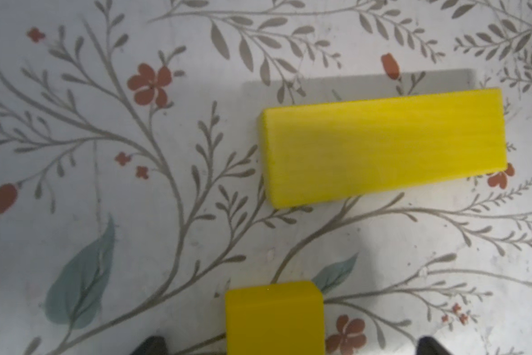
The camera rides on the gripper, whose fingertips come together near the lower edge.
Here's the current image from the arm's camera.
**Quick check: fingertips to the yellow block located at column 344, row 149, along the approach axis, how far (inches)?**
1.1in

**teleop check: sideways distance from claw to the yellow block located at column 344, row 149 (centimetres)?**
1.8cm to the right

